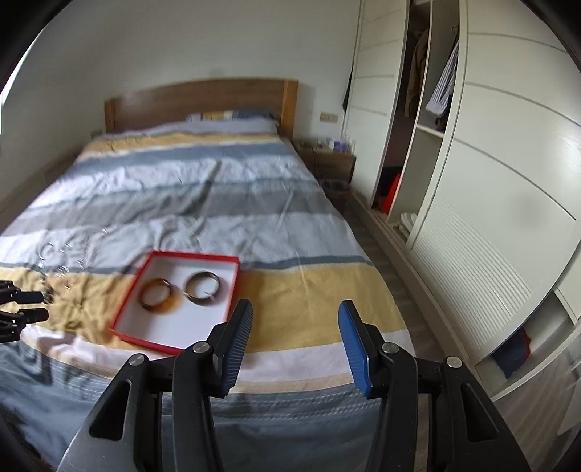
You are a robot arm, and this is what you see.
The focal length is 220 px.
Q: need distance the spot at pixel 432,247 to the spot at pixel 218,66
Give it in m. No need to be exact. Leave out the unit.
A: 2.08
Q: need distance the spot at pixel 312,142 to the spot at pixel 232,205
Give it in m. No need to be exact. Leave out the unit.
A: 1.55
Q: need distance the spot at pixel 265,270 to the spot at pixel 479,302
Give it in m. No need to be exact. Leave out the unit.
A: 0.88
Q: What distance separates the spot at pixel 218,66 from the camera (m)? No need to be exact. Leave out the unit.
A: 1.35
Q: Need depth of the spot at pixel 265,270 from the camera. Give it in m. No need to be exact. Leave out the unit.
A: 0.44
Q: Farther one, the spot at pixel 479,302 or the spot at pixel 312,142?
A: spot at pixel 312,142
